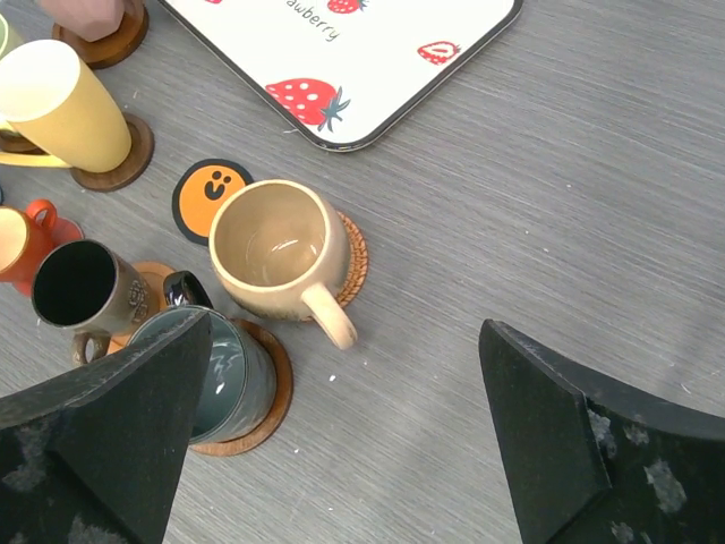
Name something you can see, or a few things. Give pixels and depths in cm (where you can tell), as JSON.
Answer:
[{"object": "table", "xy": [604, 227], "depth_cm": 41.3}, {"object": "orange coaster", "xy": [207, 195], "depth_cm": 46.0}, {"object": "tan mug", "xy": [275, 249], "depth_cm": 41.2}, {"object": "woven coaster", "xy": [357, 255]}]

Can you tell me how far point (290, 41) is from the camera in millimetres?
509

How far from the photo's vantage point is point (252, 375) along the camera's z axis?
315 millimetres

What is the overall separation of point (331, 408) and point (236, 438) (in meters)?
0.076

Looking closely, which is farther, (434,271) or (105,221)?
(105,221)

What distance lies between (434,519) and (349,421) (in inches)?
3.67

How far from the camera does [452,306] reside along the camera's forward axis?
40.4 centimetres

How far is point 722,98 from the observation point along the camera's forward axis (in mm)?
440

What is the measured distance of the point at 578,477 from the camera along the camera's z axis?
0.283 feet

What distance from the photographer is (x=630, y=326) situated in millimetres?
385

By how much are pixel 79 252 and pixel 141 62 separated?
10.67 inches

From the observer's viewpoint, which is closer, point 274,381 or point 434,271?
point 274,381

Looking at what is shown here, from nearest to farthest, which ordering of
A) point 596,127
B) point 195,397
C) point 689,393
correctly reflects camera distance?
point 195,397, point 689,393, point 596,127

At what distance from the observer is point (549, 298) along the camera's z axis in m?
0.398

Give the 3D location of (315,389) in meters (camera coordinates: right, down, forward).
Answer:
(-0.038, 0.094, 0.394)

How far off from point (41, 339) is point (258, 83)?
315mm

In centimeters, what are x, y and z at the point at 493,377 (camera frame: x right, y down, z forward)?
(3.6, 2.9, 13.6)

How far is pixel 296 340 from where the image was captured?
0.408 metres
